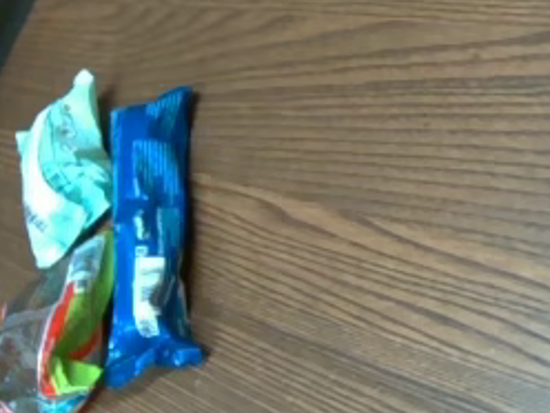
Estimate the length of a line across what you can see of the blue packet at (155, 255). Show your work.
Physical span ≈ 16.9 cm
Edges: (155, 103), (155, 363)
Span in pixels = 363 - 103 = 260 px
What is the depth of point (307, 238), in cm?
41.4
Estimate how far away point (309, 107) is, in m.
0.45
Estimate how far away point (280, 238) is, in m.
0.42
